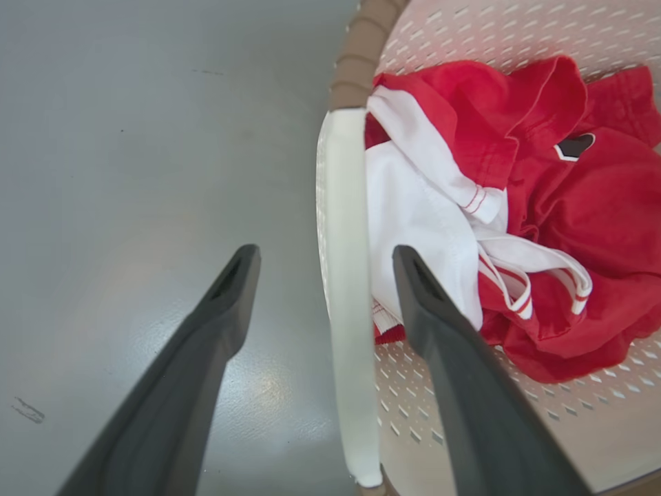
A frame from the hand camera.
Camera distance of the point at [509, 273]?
roughly 16.8 centimeters
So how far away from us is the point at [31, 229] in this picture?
roughly 18.9 centimeters
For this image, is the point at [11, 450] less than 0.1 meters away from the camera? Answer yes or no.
no
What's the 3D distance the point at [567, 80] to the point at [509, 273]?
roughly 10.6 centimeters
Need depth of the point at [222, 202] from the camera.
roughly 21.6 centimeters
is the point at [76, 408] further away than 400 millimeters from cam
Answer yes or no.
no
